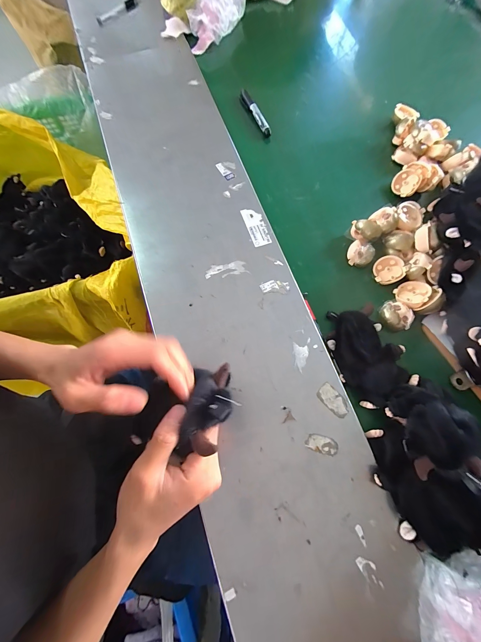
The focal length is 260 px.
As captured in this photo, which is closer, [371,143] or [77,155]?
[371,143]

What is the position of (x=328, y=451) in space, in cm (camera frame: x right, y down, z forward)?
(11.9, 17.6, 34.8)

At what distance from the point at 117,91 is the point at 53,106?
0.417m

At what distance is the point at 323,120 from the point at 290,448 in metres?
0.657

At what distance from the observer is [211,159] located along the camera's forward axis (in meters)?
0.498

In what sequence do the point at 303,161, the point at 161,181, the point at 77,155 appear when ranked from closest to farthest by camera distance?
the point at 161,181 < the point at 303,161 < the point at 77,155

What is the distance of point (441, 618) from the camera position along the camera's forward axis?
0.944 ft

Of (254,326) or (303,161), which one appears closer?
(254,326)

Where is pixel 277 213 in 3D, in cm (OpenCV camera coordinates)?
(7.3, -21.1, 50.7)

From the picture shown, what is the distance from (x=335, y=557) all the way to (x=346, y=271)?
415 mm

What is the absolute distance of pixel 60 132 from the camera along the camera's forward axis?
2.671ft

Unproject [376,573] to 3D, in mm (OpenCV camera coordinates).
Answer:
(163, 304, 309)

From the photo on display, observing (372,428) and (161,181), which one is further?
(161,181)

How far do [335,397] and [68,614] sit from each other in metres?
0.365

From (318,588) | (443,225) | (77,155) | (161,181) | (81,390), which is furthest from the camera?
(77,155)

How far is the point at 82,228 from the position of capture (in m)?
0.647

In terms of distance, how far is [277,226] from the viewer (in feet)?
1.646

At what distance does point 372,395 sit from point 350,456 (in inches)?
3.59

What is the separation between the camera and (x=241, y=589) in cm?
30.4

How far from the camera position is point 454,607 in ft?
0.925

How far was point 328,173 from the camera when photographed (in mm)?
525

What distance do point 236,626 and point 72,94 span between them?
117.8 centimetres

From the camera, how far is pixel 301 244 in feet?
1.598
